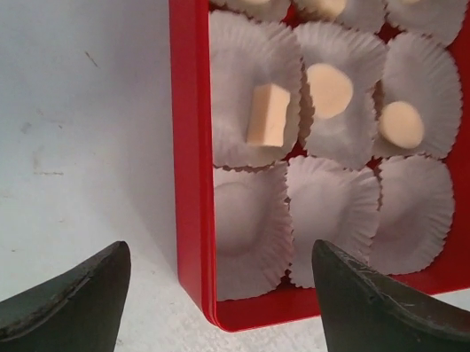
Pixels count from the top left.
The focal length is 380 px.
Hooking the paper cup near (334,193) and towing it rightward across the picture would take it which way, away from the centre or toward the centre? Answer in JSON.
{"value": "away from the centre"}
In the camera image, if the gripper moves a little to the left, is it moving toward or away from the paper cup? Answer in JSON.
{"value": "away from"}
